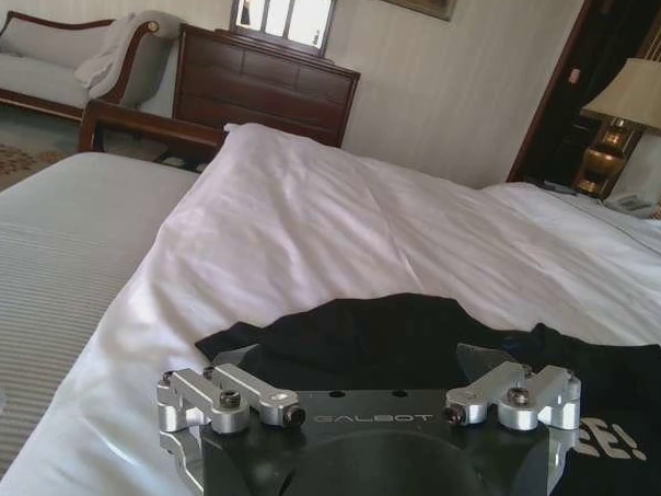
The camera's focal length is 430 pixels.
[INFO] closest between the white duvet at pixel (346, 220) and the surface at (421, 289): the surface at (421, 289)
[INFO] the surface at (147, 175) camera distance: 52.1 in
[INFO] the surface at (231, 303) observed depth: 20.0 in
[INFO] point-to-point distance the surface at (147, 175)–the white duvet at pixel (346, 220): 29.9 in
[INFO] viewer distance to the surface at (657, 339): 30.0 in
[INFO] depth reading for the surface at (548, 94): 133.7 in
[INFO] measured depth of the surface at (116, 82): 99.2 in
